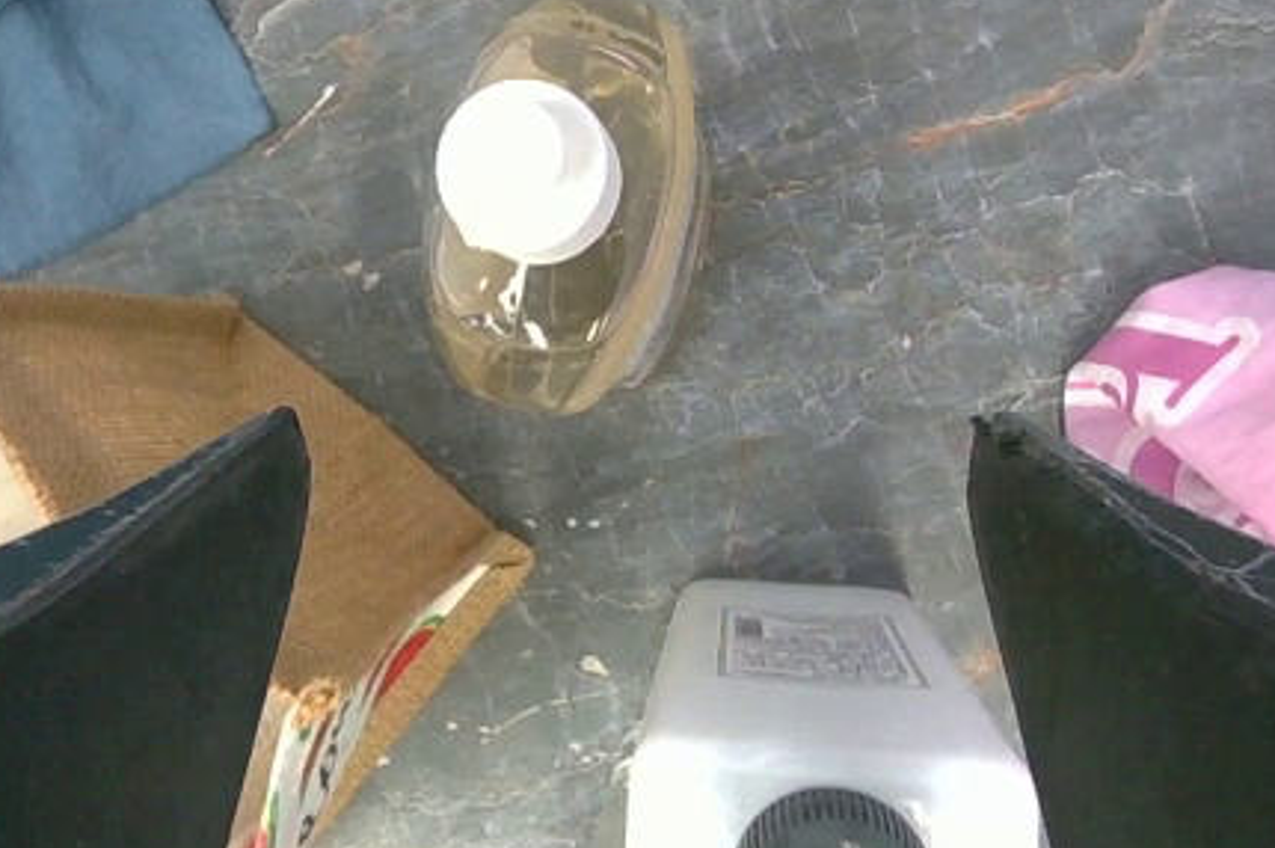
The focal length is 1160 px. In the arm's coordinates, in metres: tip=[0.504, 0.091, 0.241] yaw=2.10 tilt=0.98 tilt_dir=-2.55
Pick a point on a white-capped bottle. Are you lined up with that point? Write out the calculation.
White-capped bottle: at (570, 155)
Going straight down, the gripper lands at: (698, 436)
Offset right in the picture ≈ -0.013 m
Offset up in the picture ≈ 0.048 m
Picture right, in the arm's axes = (cos(yaw), sin(yaw)) = (cos(2.10), sin(2.10)) = (-0.505, 0.863)
Picture up, in the arm's axes = (-sin(yaw), cos(yaw)) = (-0.863, -0.505)
Move = offset right * picture right + offset up * picture up = -0.013 * (-0.505, 0.863) + 0.048 * (-0.863, -0.505) = (-0.035, -0.035) m
New position = tip + move = (0.504, 0.091) + (-0.035, -0.035) = (0.469, 0.056) m
Distance to move = sqrt((-0.035)^2 + (-0.035)^2) = 0.049 m
Lined up (within 0.02 m)? 0.049 >= 0.02, so no
